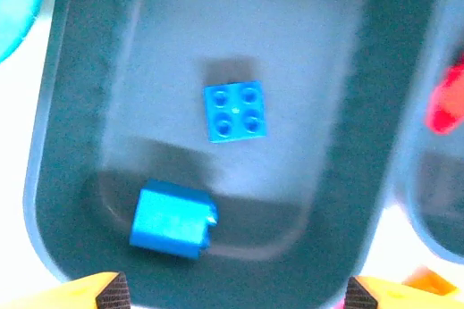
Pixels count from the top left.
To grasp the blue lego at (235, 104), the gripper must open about 3.2 cm.
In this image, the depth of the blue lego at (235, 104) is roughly 19.6 cm.
